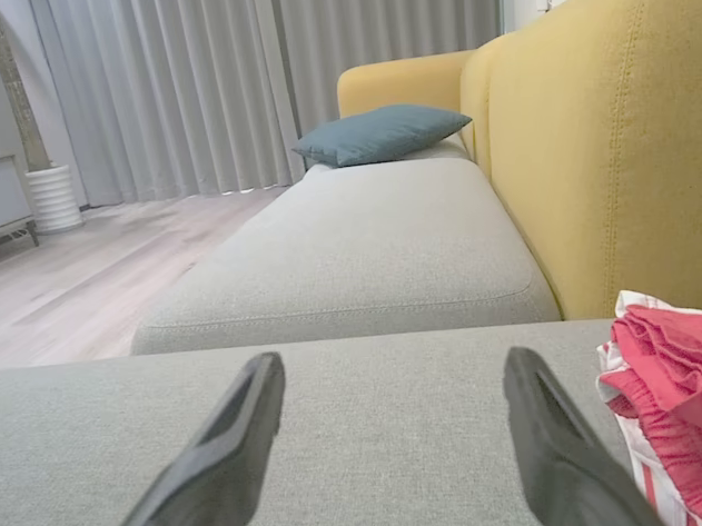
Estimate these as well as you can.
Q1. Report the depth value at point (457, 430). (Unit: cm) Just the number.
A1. 31.2

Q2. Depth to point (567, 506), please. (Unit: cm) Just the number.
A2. 7.3

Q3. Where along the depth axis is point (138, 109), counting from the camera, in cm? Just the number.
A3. 398.8

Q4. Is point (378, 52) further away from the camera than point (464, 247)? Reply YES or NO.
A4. YES

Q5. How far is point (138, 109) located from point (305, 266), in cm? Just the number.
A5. 366.8

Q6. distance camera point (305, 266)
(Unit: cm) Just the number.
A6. 75.8

